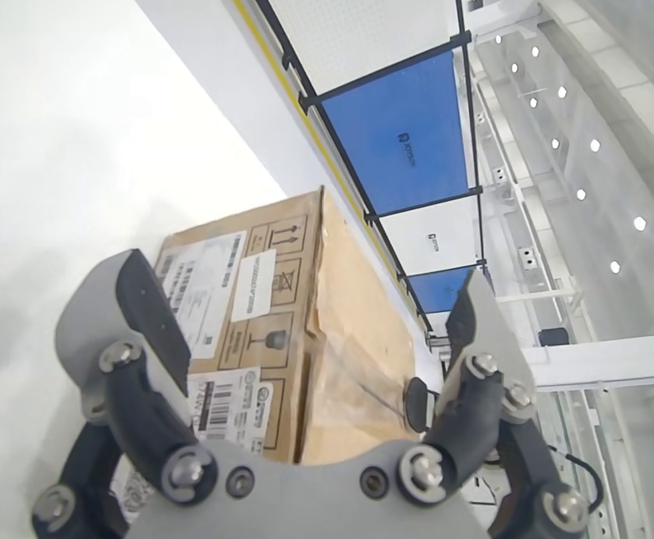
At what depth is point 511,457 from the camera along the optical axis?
0.254ft

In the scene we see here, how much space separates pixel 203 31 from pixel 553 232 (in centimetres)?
664.5

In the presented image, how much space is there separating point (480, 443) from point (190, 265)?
0.782ft

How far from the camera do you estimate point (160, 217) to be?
0.297m

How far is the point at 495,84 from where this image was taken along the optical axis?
6.369m

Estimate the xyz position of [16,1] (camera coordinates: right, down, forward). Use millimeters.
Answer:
(-232, -200, 196)

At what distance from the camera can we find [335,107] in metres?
2.284

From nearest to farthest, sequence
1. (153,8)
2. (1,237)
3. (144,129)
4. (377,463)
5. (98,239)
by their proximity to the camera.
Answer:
(377,463) → (1,237) → (98,239) → (144,129) → (153,8)

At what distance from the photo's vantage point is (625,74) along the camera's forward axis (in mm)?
4477

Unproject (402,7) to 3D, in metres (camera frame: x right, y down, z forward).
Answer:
(0.432, -1.497, 1.736)

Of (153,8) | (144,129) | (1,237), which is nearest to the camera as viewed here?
(1,237)

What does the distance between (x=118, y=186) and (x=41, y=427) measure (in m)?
0.188

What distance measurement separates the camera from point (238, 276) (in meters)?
0.226

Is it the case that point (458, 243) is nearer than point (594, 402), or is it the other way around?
point (458, 243)

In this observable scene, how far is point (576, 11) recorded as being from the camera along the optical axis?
15.796 feet

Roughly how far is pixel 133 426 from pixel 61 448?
0.657ft

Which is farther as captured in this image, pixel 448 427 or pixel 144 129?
pixel 144 129

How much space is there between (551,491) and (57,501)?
4.08 inches

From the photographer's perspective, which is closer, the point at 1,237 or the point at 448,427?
the point at 448,427

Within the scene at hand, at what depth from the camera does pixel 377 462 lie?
0.209 ft

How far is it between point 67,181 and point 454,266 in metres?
4.088

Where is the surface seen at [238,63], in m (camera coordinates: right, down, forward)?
(-0.470, -1.106, 1.616)

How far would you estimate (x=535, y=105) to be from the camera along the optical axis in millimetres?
6161
